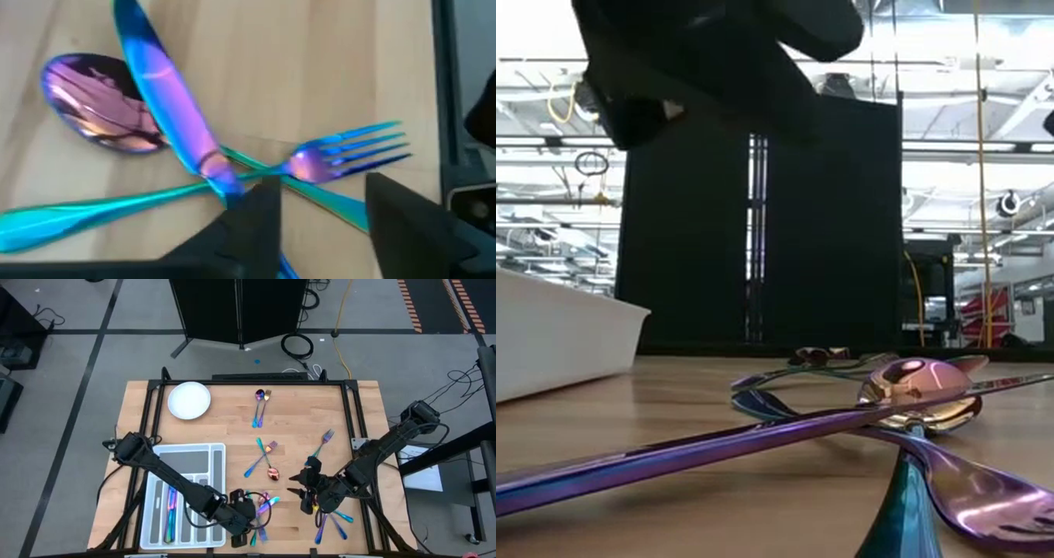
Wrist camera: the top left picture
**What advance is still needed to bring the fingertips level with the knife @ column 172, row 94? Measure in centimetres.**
Approx. 7.5 centimetres.

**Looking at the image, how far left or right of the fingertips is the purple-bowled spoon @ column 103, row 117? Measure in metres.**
0.100 metres to the left.

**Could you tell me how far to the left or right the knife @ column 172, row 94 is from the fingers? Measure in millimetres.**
70 millimetres to the left.

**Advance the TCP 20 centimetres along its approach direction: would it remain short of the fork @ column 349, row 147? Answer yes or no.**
No.

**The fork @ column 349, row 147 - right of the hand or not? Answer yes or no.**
Yes.

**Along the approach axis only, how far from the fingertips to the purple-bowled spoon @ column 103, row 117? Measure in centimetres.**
Approx. 6.2 centimetres.

